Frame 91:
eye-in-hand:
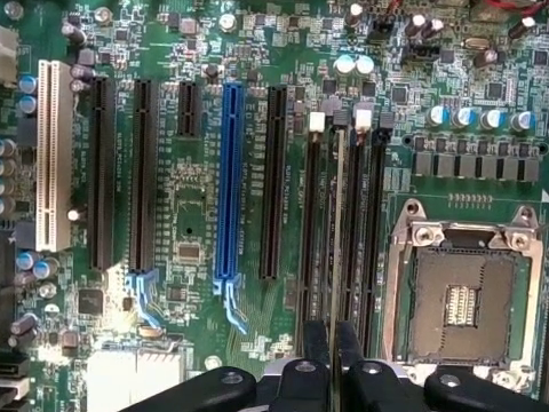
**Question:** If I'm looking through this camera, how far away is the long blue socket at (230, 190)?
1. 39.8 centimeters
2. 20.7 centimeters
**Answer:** 2. 20.7 centimeters

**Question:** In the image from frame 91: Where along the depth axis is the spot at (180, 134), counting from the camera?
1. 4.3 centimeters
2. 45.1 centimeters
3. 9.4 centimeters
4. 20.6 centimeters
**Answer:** 4. 20.6 centimeters

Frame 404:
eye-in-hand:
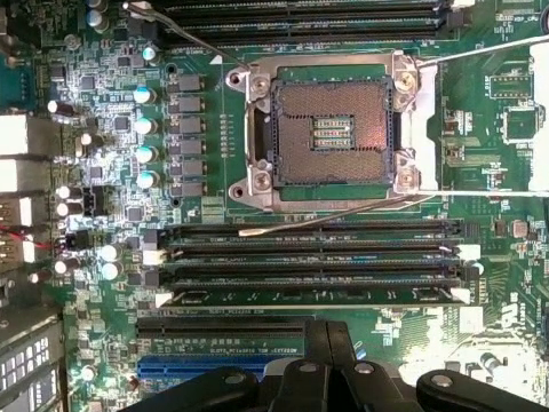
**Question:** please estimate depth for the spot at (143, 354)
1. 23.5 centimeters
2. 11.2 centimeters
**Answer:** 1. 23.5 centimeters

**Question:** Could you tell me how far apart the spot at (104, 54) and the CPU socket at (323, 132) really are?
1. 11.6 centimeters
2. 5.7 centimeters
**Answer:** 1. 11.6 centimeters

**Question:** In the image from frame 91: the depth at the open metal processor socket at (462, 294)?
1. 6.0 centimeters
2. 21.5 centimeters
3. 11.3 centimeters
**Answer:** 2. 21.5 centimeters

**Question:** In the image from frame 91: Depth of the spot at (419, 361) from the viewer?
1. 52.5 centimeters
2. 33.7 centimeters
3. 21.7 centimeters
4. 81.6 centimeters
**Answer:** 3. 21.7 centimeters

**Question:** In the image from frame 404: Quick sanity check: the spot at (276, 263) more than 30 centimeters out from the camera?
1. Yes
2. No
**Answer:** 2. No

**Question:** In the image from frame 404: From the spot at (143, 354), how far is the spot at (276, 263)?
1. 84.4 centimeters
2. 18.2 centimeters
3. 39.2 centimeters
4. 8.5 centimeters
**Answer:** 4. 8.5 centimeters

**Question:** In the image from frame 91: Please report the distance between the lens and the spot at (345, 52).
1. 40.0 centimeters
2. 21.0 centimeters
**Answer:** 2. 21.0 centimeters

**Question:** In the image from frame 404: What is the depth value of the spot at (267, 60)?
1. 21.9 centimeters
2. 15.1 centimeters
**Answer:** 1. 21.9 centimeters

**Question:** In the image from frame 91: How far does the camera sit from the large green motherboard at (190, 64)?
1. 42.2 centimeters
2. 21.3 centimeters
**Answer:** 2. 21.3 centimeters

